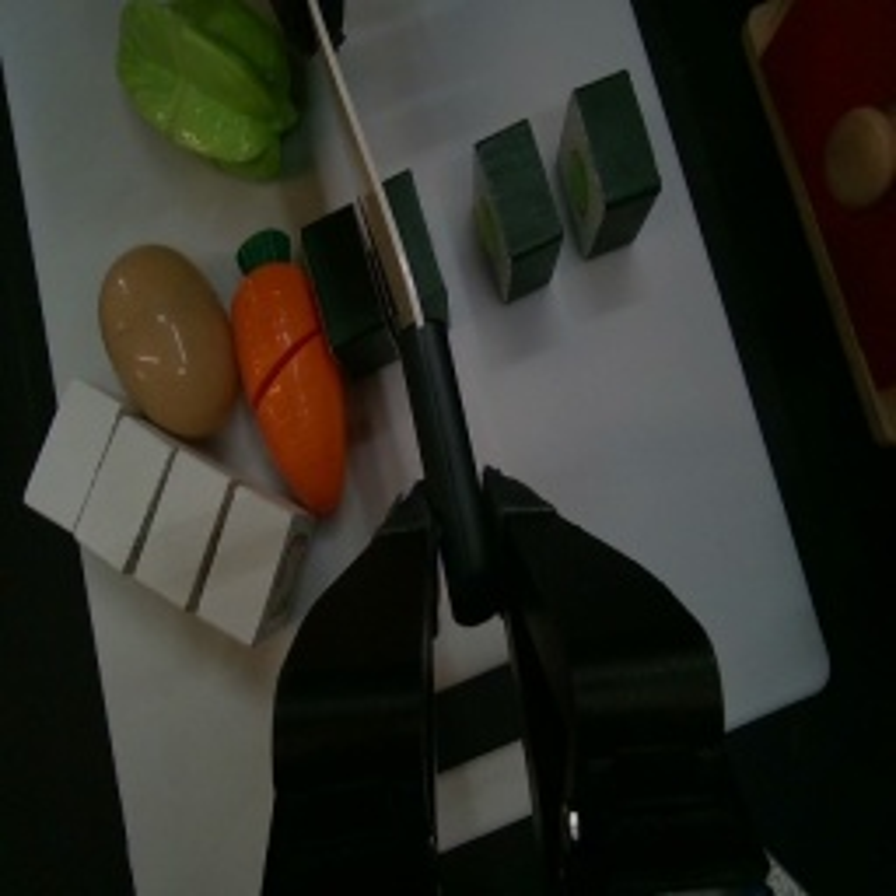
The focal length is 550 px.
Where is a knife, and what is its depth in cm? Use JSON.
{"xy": [453, 456], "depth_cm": 12.1}
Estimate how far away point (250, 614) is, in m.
0.195
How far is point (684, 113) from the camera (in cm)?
25.5
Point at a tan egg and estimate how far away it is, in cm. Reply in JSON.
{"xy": [162, 316], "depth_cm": 21.1}
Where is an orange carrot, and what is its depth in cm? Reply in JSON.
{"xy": [288, 379], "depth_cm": 21.4}
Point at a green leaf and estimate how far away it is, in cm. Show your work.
Position in the image: (211, 71)
Opposite edges: (124, 89), (292, 89)
Apparent size = 292 - 124 = 168 px
Real size ≈ 7.0 cm
Distance = focal length * real size / apparent size = 550 * 7.0 / 168 = 22.9 cm
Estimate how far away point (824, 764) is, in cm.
21.8
